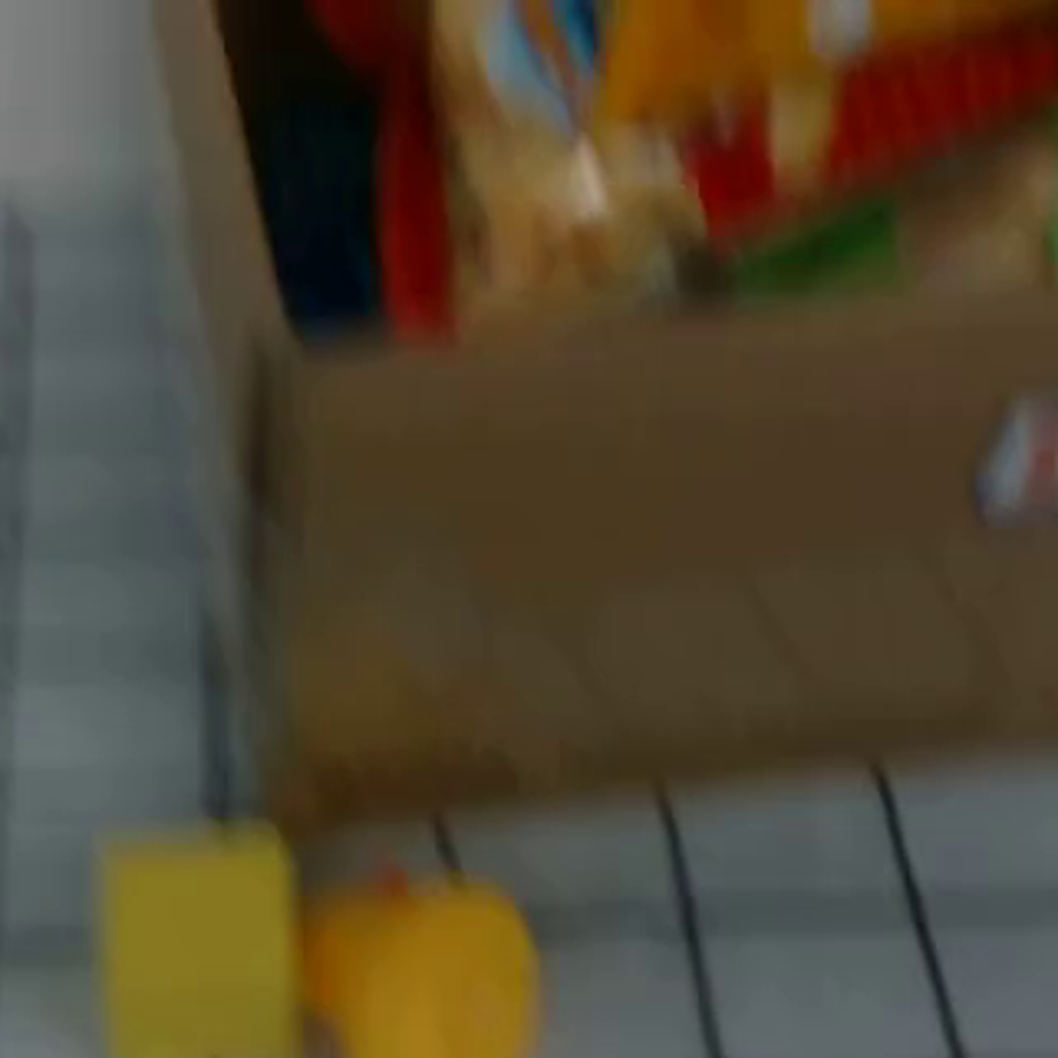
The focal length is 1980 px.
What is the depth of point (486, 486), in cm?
32.1
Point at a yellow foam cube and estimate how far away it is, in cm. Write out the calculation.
Pixel: (199, 904)
Edges: (108, 959), (296, 952)
Size in the image = sqrt((296 - 108)^2 + (959 - 952)^2) = 188 px
True size: about 3.5 cm
Depth = focal length * true size / size in the image = 1980 * 3.5 / 188 = 36.9 cm
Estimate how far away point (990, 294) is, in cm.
31.1
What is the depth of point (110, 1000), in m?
0.361
